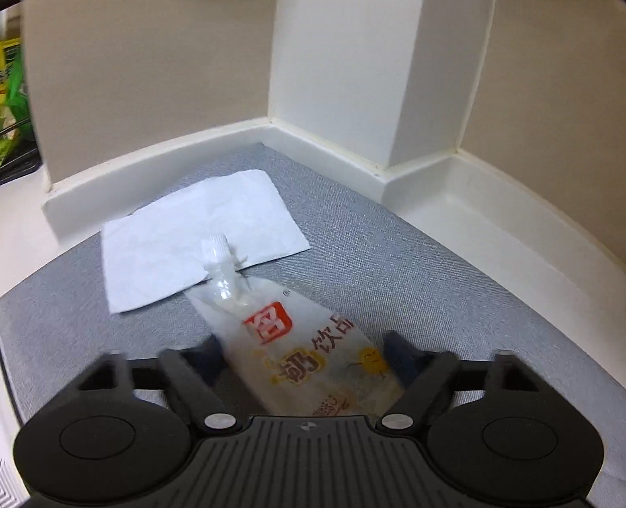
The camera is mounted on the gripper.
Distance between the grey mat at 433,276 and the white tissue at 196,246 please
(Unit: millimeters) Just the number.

156

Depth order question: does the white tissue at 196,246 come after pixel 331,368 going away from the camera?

yes

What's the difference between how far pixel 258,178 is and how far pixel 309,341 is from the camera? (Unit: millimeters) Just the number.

85

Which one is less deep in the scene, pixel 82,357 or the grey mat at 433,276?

pixel 82,357

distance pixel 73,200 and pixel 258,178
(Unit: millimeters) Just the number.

160

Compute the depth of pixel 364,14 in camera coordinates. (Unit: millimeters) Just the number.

179

